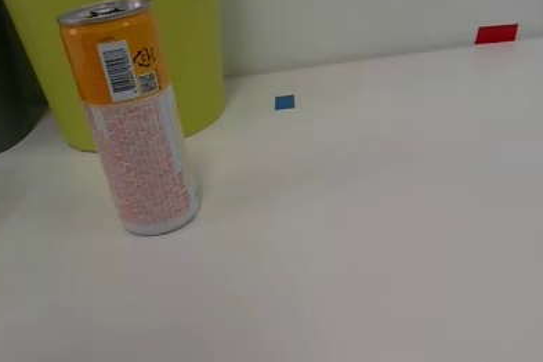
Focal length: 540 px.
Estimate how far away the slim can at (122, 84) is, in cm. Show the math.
True size ~ 13.6 cm
Endpoints: (101, 3), (160, 232)
Apparent size = sqrt((160 - 101)**2 + (232 - 3)**2) = 236 px
Depth = focal length * true size / apparent size = 540 * 13.6 / 236 = 31.1 cm
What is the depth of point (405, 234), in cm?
30.9
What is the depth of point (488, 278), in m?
0.27
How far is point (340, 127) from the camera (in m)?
0.45
